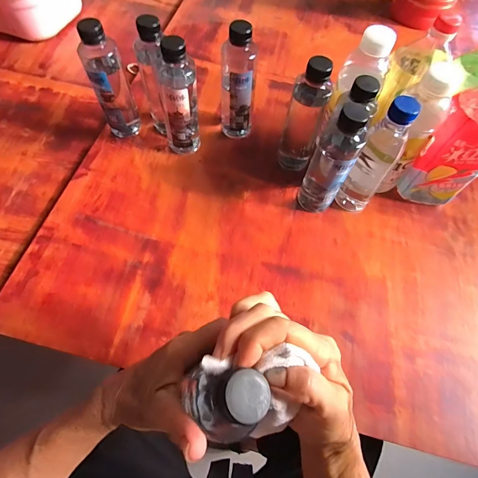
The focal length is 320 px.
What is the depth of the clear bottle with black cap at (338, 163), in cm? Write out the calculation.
Opposite edges: (363, 105), (305, 211)
Physical size ~ 16.3 cm
Size in pixels = sqrt((363 - 305)**2 + (211 - 105)**2) = 121 px
Distance from the camera = focal length * physical size / size in pixels = 320 * 16.3 / 121 = 43.1 cm
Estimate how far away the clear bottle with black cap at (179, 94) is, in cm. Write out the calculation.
Opposite edges: (174, 35), (181, 153)
Physical size ~ 17.7 cm
Size in pixels = sqrt((181 - 174)**2 + (153 - 35)**2) = 118 px
Distance from the camera = focal length * physical size / size in pixels = 320 * 17.7 / 118 = 48.0 cm
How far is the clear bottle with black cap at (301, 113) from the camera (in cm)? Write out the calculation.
Opposite edges: (324, 56), (285, 168)
Physical size ~ 17.6 cm
Size in pixels = sqrt((324 - 285)**2 + (168 - 56)**2) = 119 px
Distance from the camera = focal length * physical size / size in pixels = 320 * 17.6 / 119 = 47.3 cm
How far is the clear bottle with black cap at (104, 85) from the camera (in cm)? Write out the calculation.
Opposite edges: (84, 18), (131, 136)
Physical size ~ 19.6 cm
Size in pixels = sqrt((131 - 84)**2 + (136 - 18)**2) = 127 px
Distance from the camera = focal length * physical size / size in pixels = 320 * 19.6 / 127 = 49.4 cm
